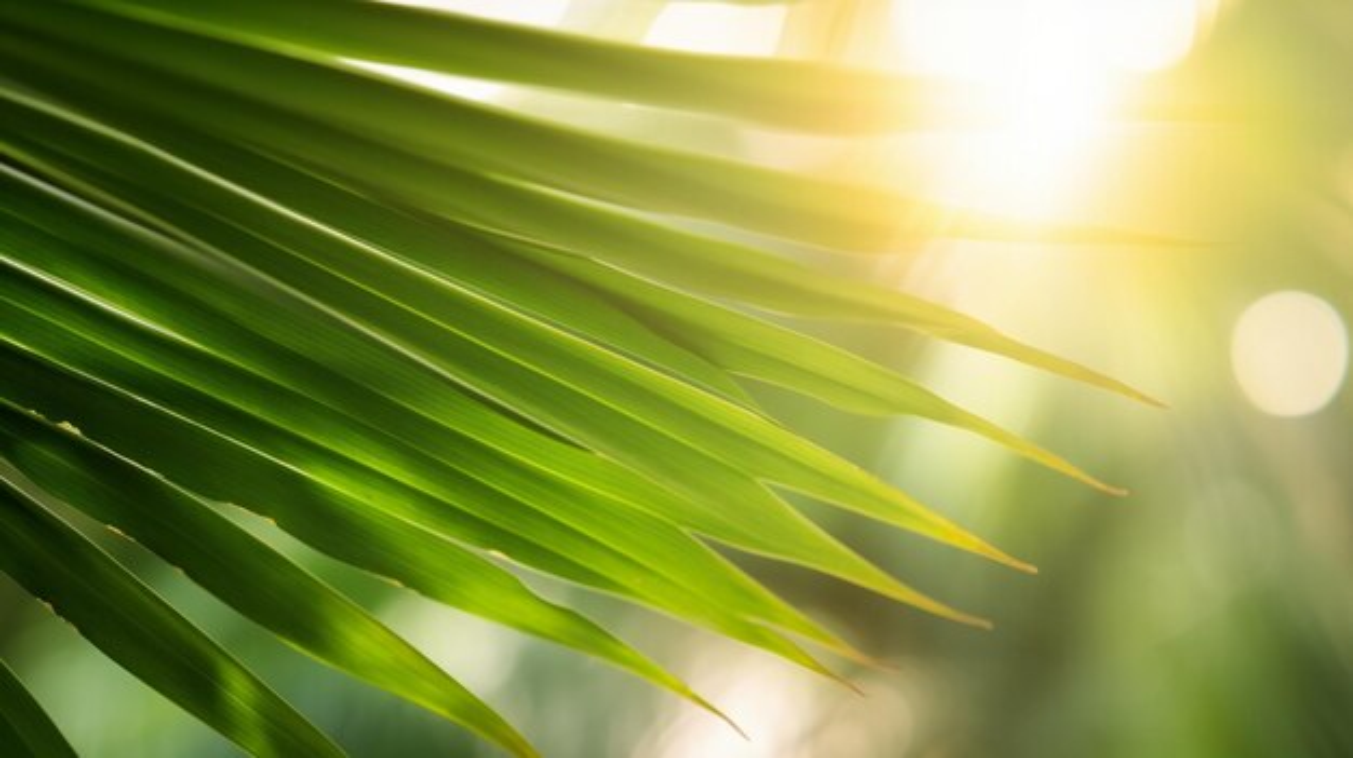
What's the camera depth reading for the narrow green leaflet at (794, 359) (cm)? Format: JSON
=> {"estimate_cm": 72.4}
